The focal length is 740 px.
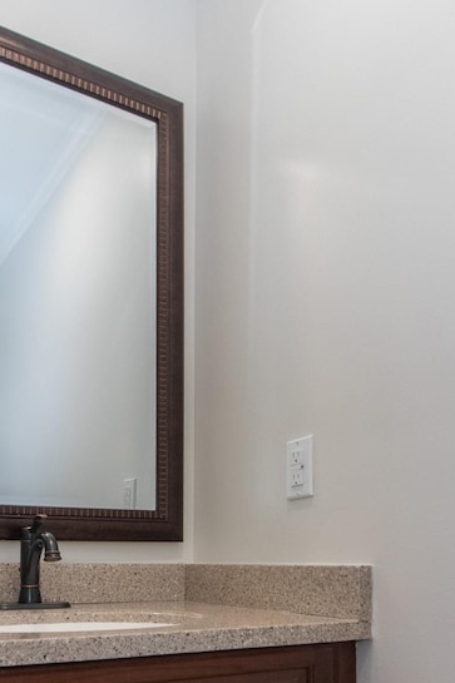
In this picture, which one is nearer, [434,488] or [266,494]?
[434,488]

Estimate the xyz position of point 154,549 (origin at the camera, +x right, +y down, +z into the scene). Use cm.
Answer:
(-17, 48, 166)

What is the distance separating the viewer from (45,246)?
1.64 metres

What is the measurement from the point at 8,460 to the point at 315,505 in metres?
0.64

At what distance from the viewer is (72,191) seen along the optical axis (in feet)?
5.59

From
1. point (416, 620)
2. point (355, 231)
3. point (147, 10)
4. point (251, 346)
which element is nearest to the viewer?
point (416, 620)

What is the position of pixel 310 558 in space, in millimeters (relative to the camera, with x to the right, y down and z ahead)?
(153, 401, 1339)

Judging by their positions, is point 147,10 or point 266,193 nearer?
point 266,193

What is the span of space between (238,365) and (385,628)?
2.17 ft

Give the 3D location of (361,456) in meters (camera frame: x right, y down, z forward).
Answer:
(0.23, 0.20, 1.26)

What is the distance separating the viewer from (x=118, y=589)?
5.11 feet

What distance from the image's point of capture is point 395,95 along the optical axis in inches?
51.7

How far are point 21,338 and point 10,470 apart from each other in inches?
11.2

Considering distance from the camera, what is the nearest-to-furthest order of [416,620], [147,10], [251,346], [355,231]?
[416,620]
[355,231]
[251,346]
[147,10]

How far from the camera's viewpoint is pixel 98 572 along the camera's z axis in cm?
154

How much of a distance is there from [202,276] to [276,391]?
1.46 feet

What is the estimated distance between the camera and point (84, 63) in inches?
68.9

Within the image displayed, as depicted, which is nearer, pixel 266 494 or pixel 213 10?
pixel 266 494

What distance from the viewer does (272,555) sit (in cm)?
144

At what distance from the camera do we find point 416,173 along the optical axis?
124 cm

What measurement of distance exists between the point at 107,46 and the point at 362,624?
1419mm

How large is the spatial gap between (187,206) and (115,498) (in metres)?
0.75

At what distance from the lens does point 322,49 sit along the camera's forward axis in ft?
4.93
